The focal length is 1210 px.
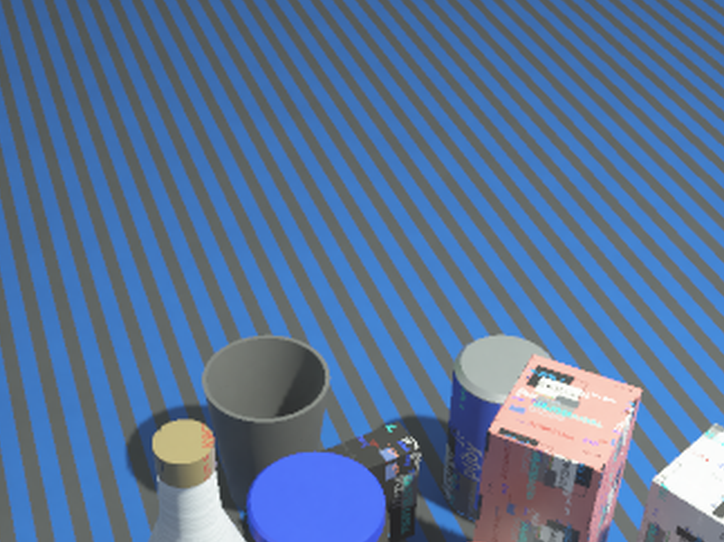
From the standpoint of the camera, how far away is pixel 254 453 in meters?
0.788

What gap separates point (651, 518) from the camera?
67.7 cm

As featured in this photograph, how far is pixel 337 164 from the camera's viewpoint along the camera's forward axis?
47.24 inches

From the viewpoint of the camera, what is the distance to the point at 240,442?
30.86 inches

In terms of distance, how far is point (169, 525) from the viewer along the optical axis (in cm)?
59.7

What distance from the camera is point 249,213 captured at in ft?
3.712
